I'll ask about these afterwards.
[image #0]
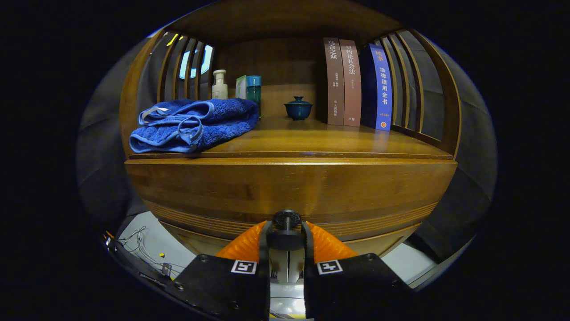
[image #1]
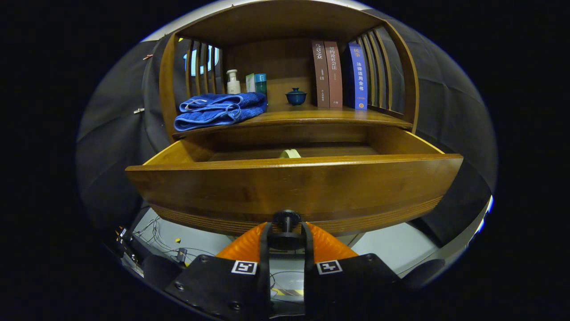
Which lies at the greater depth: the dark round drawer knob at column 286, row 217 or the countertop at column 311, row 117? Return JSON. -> {"value": "countertop"}
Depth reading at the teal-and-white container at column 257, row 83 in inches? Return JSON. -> {"value_in": 15.5}
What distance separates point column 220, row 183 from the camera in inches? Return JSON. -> {"value_in": 4.8}
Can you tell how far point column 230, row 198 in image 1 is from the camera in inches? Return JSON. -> {"value_in": 5.1}
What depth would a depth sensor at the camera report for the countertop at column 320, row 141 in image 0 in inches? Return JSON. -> {"value_in": 6.1}
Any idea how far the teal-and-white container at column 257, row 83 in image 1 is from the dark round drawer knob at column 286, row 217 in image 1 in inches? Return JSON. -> {"value_in": 18.1}
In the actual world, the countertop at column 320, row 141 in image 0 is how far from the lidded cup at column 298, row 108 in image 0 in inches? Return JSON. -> {"value_in": 8.2}
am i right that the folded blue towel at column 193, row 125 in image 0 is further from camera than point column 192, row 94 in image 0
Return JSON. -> {"value": false}
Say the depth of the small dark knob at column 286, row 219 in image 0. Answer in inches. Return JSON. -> {"value_in": 4.9}
